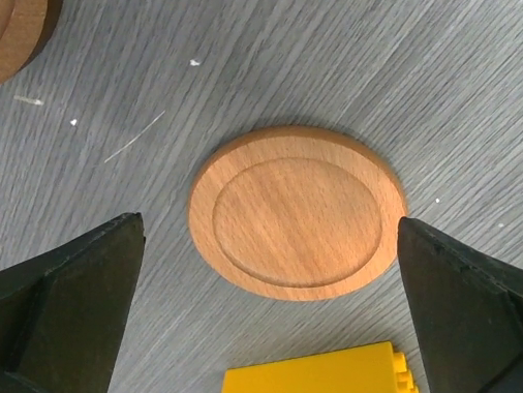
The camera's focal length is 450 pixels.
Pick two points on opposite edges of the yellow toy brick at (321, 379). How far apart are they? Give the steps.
True size: about 10.2 cm
Edge pixels: (224, 379), (412, 379)
Size in the image = 412 - 224 = 188 px
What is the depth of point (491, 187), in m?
0.173
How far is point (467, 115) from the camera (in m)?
0.157
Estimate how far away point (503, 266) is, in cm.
9.9
